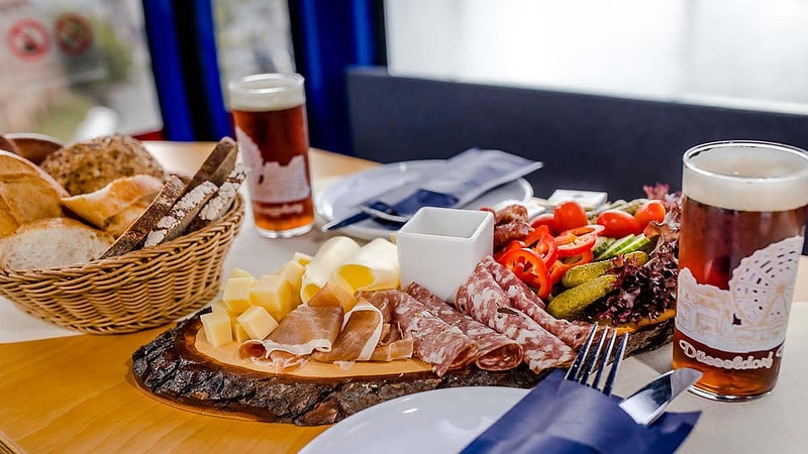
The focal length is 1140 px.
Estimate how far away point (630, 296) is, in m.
0.786
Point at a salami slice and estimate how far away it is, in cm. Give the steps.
Location: (476, 331)
Edges: (410, 285), (517, 365)
Size in the image = sqrt((517 - 410)^2 + (365 - 285)^2) = 134 px
Real size ≈ 8.9 cm
Depth = focal length * real size / size in the image = 1140 * 8.9 / 134 = 75.7 cm
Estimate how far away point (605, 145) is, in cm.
134.6
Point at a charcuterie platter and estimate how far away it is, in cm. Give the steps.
Location: (387, 331)
Edges: (132, 367), (674, 278)
Size in the image = sqrt((674 - 132)^2 + (367 - 278)^2) = 549 px
Real size ≈ 37.7 cm
Depth = focal length * real size / size in the image = 1140 * 37.7 / 549 = 78.3 cm
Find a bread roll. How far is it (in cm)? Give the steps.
Location: (100, 163)
Edges: (42, 168), (154, 157)
Size in the image = sqrt((154 - 42)^2 + (168 - 157)^2) = 113 px
Real size ≈ 9.4 cm
Depth = focal length * real size / size in the image = 1140 * 9.4 / 113 = 94.8 cm
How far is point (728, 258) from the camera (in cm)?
69.6
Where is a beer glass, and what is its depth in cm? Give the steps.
Location: (274, 150)
Edges: (264, 74), (288, 237)
Size in the image = sqrt((288 - 264)^2 + (237 - 74)^2) = 165 px
Real size ≈ 14.5 cm
Depth = focal length * real size / size in the image = 1140 * 14.5 / 165 = 100.2 cm
